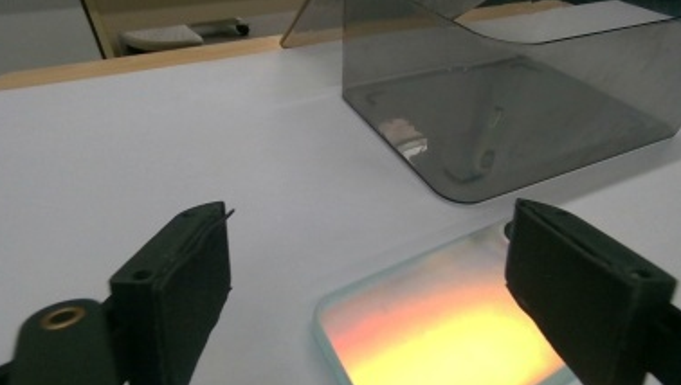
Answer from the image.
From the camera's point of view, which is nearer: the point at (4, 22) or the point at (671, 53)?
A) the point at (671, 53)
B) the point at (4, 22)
A) the point at (671, 53)
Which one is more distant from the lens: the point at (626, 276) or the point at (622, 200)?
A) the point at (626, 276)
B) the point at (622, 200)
B) the point at (622, 200)
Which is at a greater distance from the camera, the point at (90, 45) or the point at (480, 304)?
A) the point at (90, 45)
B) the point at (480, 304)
A) the point at (90, 45)
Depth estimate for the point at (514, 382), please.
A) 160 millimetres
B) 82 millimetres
A) 160 millimetres
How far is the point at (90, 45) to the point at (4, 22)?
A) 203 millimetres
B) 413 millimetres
A) 203 millimetres
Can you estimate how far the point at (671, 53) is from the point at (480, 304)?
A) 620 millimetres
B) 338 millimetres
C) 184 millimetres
C) 184 millimetres
